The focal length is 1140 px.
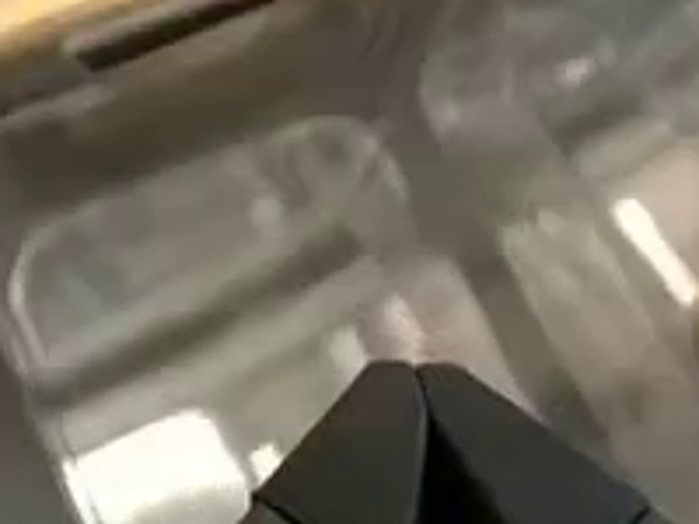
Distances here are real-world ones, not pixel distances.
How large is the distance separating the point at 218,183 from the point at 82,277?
0.06 m

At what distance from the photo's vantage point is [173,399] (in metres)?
0.38

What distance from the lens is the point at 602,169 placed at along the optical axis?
44.1 centimetres

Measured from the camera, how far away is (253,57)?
0.43 m

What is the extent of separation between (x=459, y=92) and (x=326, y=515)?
0.38m

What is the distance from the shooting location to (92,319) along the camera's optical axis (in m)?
0.38

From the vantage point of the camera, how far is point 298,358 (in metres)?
0.39

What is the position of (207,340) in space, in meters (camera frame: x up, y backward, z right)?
(-0.027, -0.387, -0.049)

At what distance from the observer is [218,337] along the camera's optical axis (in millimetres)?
388

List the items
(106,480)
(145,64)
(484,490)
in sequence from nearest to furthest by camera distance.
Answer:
(484,490), (106,480), (145,64)

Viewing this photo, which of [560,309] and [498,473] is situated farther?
[560,309]

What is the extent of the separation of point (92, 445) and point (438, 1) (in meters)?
0.22

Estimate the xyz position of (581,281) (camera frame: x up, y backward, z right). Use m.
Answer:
(-0.007, -0.423, 0.086)

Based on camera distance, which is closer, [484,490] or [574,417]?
[484,490]

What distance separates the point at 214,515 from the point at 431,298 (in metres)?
0.11

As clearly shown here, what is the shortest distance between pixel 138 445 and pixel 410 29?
0.632 ft

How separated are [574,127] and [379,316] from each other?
4.49 inches

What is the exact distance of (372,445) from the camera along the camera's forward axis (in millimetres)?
85

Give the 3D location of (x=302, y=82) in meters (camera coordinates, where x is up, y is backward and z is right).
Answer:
(0.068, -0.427, -0.018)

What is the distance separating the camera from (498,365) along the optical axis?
40.6cm

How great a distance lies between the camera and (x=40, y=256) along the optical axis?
38.5 centimetres

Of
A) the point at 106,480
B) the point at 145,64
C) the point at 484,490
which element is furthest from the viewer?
the point at 145,64
